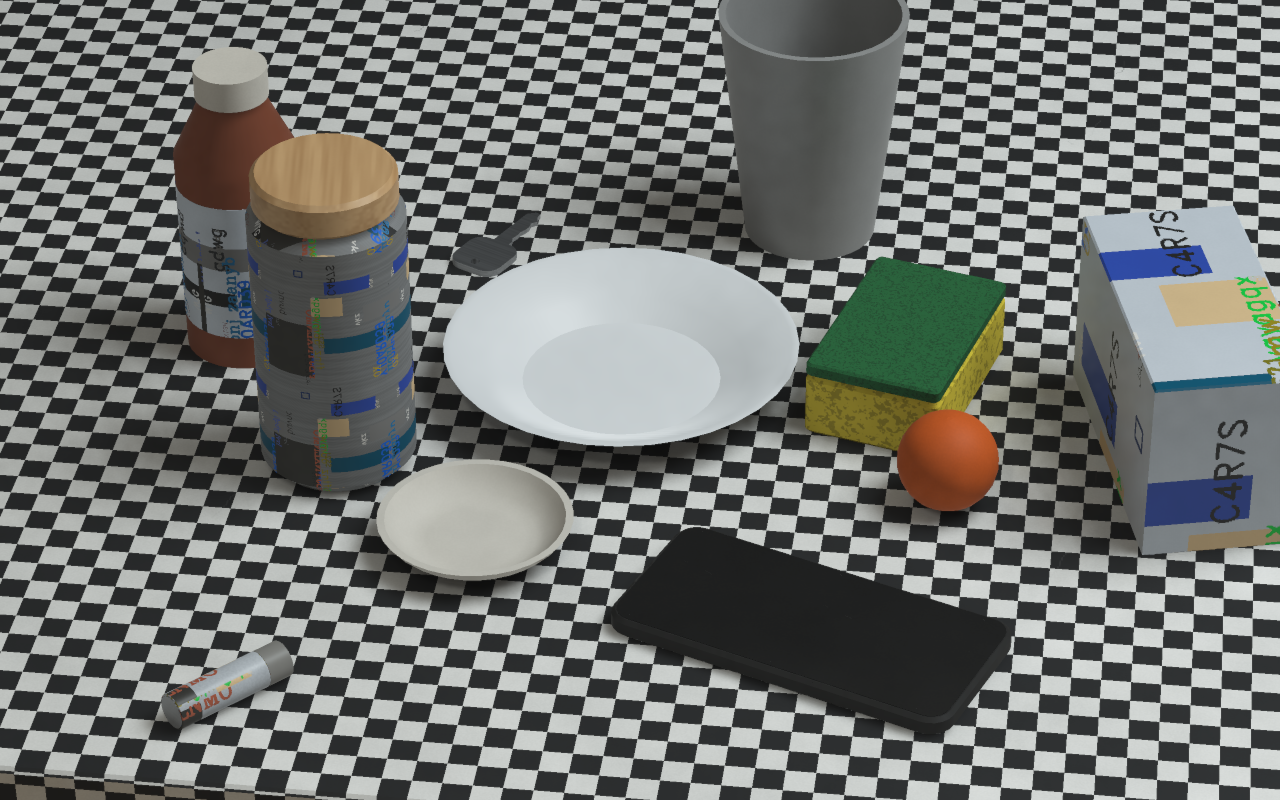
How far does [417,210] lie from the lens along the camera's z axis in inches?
71.14

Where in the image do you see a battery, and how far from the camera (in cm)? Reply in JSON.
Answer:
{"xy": [227, 685], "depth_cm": 151.5}

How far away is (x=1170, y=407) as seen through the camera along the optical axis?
155.8 centimetres

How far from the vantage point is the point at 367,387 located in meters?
1.604

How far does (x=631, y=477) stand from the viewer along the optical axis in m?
1.642

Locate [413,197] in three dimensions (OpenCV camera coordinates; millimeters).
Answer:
(-99, -89, 1816)

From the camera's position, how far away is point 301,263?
1568 mm

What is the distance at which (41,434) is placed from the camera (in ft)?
5.474

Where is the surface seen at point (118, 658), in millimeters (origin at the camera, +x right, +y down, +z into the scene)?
(-195, 97, 1548)

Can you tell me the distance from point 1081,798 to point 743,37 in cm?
42.7

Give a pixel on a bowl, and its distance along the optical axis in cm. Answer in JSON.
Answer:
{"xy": [475, 519], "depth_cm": 161.2}

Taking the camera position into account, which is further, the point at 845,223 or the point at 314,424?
the point at 845,223

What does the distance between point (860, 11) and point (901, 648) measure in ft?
1.135

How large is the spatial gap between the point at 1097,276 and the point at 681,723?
26.6cm

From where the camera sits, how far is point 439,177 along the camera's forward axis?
6.002ft

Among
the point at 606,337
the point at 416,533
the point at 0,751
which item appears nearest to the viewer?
the point at 0,751

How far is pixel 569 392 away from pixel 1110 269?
0.227 meters

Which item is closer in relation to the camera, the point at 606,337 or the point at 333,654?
the point at 333,654

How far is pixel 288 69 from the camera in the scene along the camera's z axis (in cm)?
190.8
